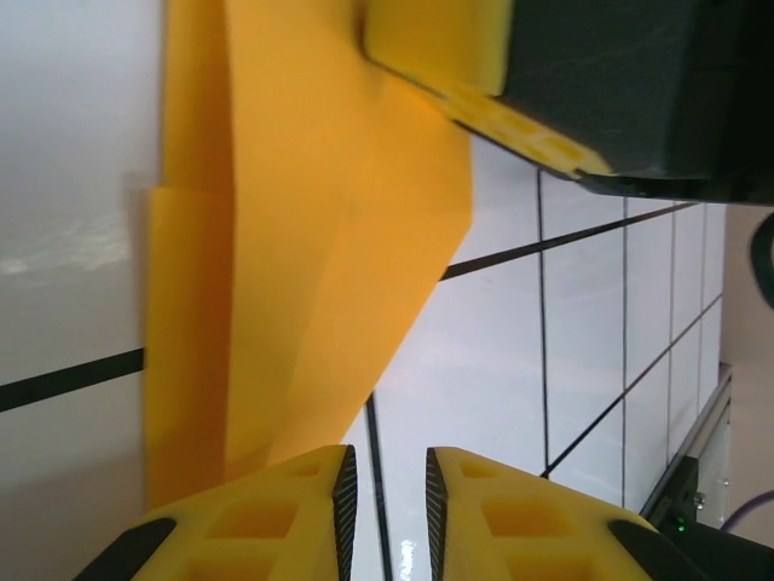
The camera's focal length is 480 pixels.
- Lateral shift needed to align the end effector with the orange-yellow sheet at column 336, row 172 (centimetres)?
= 1.3 left
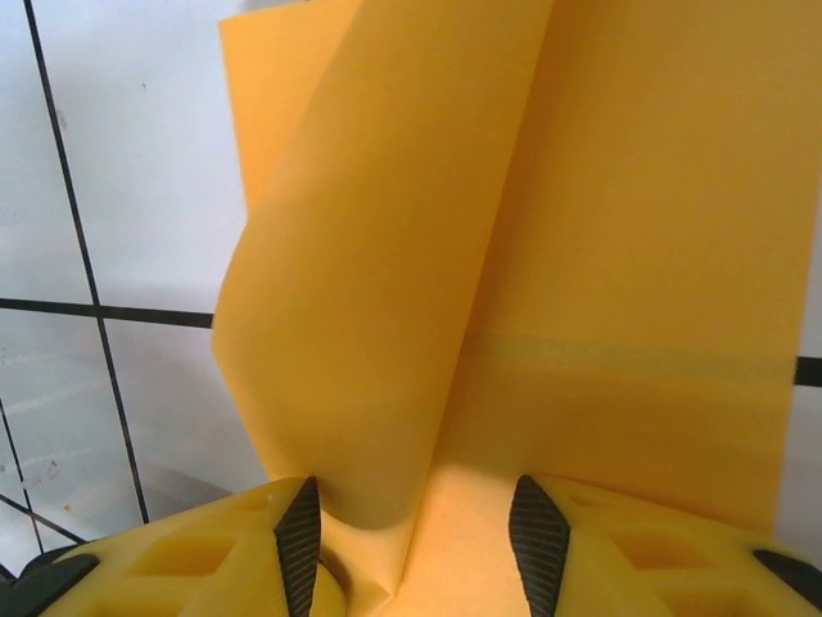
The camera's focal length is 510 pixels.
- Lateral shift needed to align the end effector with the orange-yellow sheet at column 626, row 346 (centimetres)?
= 3.1 right
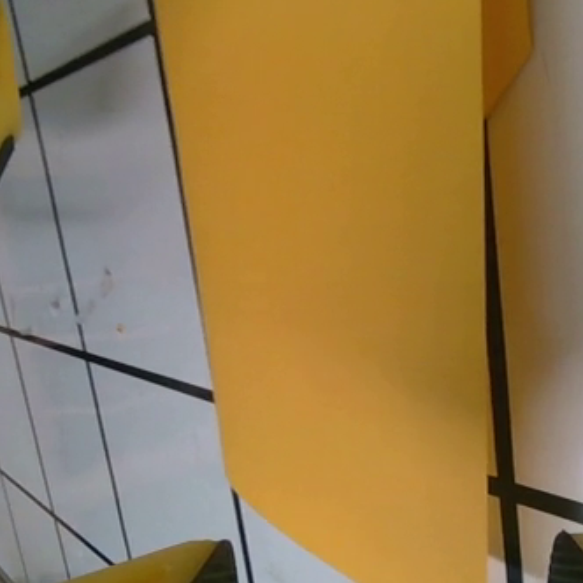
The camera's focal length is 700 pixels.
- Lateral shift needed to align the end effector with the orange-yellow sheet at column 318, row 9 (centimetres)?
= 1.3 left
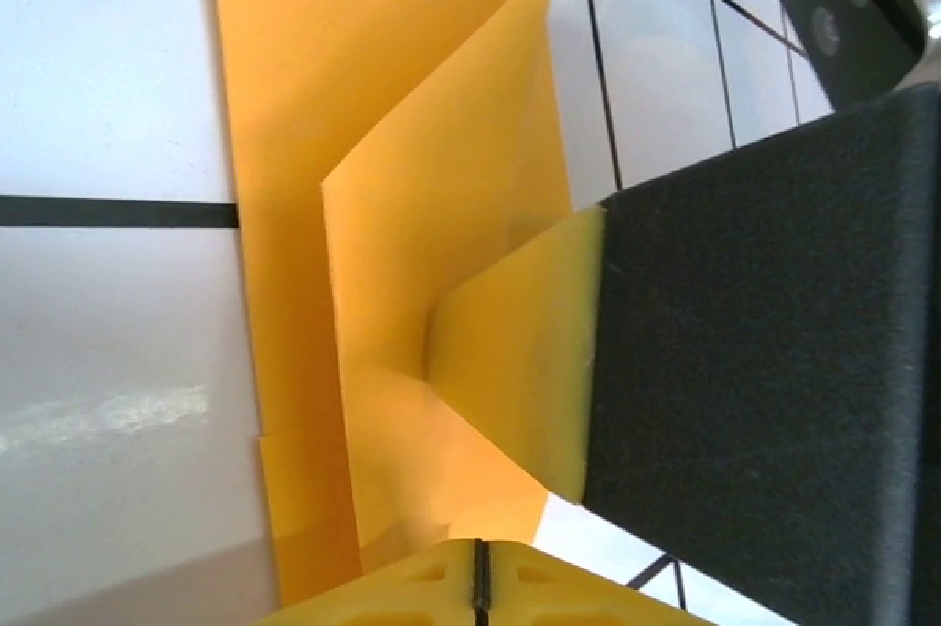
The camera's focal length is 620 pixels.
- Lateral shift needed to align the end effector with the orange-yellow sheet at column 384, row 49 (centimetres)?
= 2.0 left
